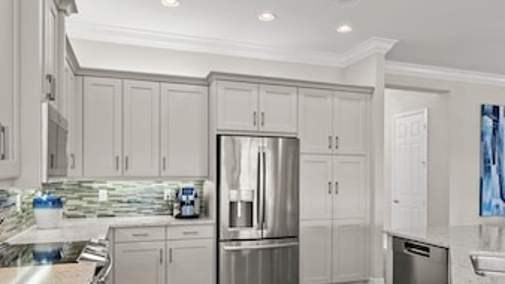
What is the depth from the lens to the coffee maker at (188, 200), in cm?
435.9
